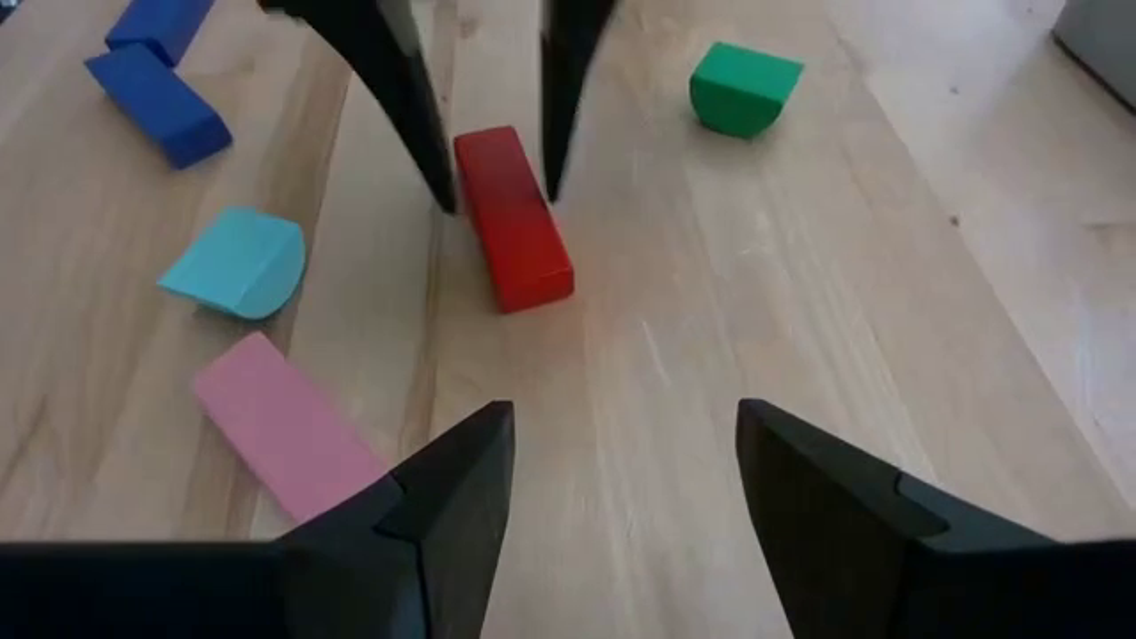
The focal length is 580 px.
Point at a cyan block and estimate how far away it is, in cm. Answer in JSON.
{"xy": [238, 272], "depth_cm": 17.5}
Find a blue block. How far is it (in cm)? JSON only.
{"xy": [167, 109], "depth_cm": 22.6}
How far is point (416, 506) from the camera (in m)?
0.065
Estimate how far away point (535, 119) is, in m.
0.244
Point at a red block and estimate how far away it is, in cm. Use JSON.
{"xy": [526, 256], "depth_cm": 18.2}
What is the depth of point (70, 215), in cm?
21.2
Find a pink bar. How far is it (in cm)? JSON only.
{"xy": [306, 453], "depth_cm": 14.6}
